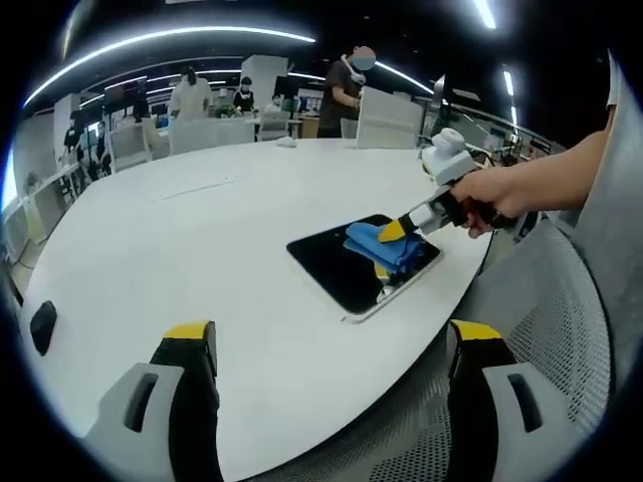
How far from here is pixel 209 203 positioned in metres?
0.477

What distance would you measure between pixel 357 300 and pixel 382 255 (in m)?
0.091

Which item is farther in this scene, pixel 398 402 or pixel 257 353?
pixel 257 353

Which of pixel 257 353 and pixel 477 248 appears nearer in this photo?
pixel 257 353

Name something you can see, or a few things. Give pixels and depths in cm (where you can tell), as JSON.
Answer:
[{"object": "grey mesh chair", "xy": [563, 321]}, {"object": "blue cleaning cloth", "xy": [387, 246], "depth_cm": 32.4}]

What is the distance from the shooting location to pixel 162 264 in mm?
280

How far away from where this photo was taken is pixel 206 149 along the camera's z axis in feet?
3.572

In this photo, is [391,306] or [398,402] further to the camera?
[391,306]

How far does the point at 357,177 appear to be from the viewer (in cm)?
72.9

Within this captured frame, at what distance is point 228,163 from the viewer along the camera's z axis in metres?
0.827

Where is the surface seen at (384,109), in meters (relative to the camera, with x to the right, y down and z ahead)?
(0.377, -0.918, 1.240)

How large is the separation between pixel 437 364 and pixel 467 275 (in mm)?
199

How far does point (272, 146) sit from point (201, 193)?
0.844m

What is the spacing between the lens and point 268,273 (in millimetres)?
298

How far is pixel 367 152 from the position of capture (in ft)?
4.034

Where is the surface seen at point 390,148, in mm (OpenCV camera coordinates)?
(477, -744, 1525)

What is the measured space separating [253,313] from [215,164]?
85.4 centimetres

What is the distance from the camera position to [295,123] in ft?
12.757
